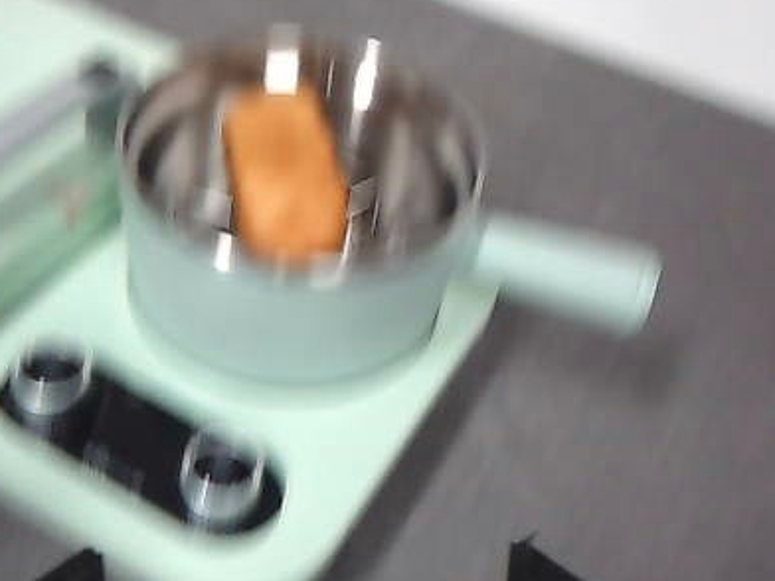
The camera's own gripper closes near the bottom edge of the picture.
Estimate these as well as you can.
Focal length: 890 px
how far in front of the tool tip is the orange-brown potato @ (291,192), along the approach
0.263m

